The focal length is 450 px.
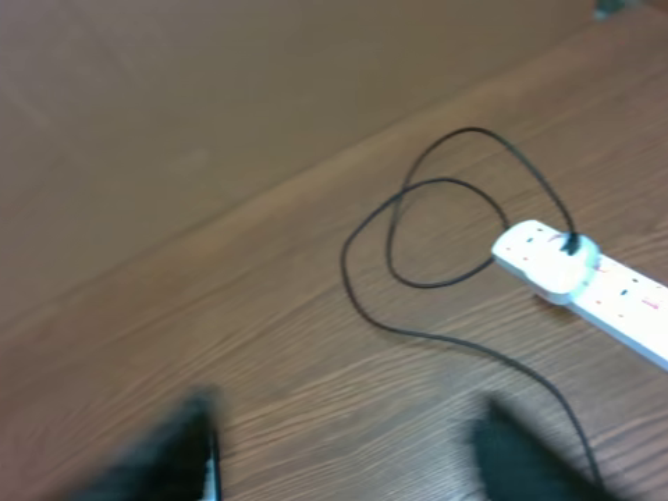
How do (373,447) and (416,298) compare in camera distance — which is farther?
(416,298)

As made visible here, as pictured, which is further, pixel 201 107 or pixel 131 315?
pixel 131 315

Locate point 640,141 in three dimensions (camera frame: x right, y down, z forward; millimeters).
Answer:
(383, -136, 541)

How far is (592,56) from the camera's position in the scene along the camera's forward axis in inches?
26.05

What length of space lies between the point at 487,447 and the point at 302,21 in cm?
64.3

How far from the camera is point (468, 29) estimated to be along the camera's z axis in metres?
0.674

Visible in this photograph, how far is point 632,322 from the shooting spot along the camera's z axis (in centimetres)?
40.7

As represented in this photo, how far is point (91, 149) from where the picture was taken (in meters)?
0.678

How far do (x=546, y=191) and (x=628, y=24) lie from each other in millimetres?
355

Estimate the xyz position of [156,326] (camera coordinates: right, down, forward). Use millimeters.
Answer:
(-270, 116, 701)

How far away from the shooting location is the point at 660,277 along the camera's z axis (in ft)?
1.437

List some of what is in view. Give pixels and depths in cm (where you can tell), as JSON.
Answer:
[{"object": "strip", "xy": [608, 284], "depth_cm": 43.0}, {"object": "cable", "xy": [426, 285]}]

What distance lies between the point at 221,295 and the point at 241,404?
181mm

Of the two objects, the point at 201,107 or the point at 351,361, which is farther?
the point at 201,107

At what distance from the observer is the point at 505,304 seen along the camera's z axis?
1.614 feet

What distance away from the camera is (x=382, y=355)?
517 mm

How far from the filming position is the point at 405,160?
2.266ft

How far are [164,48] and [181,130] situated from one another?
120 millimetres
